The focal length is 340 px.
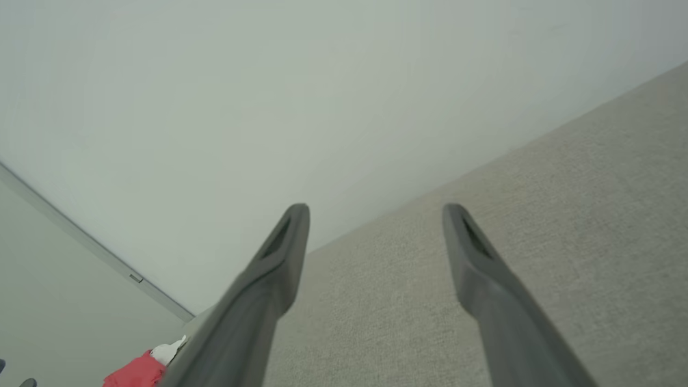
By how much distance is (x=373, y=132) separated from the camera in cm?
64.1

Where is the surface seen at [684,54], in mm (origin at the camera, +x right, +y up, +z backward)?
(527, 217, -455)

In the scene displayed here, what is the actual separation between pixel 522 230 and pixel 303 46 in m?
0.478

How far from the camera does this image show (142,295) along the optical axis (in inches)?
40.29

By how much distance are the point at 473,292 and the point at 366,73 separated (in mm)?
562

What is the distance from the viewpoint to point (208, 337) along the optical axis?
0.067 metres

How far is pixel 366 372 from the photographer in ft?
0.930

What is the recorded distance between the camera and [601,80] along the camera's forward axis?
1.652 ft

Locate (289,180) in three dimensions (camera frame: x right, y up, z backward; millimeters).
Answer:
(-119, 30, -740)

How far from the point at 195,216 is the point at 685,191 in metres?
0.899

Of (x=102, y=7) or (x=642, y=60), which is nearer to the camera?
(x=642, y=60)

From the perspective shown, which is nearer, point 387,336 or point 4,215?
point 387,336

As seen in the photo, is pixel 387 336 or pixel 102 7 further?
pixel 102 7

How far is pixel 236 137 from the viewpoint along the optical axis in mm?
715

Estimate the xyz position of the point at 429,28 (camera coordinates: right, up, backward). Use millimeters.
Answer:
(138, 268, -529)

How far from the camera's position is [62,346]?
831 mm

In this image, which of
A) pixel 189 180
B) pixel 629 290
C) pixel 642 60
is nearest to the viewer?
pixel 629 290

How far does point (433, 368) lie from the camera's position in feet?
0.800

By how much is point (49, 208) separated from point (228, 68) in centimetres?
73.2

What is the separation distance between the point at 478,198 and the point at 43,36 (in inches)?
35.24

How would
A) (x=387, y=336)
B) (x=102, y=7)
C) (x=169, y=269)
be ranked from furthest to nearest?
(x=169, y=269)
(x=102, y=7)
(x=387, y=336)

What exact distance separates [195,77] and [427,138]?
463 millimetres

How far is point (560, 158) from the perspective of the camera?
339mm
